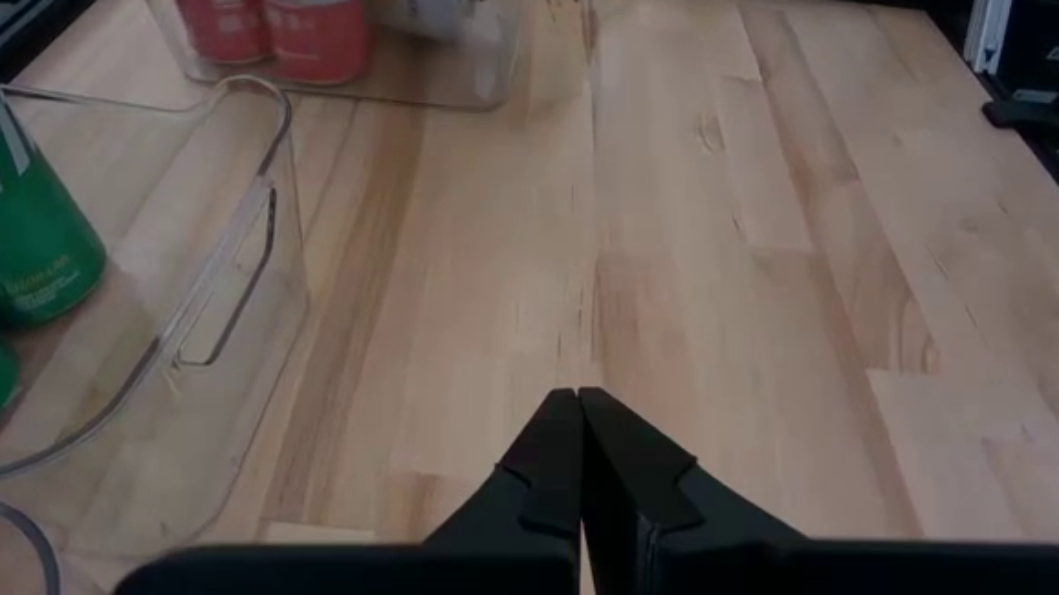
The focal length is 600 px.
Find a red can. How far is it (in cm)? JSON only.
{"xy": [222, 13], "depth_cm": 39.0}
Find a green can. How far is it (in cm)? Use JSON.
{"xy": [15, 248], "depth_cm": 25.0}
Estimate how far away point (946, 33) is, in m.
0.550
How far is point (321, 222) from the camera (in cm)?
33.6
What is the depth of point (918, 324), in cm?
32.8
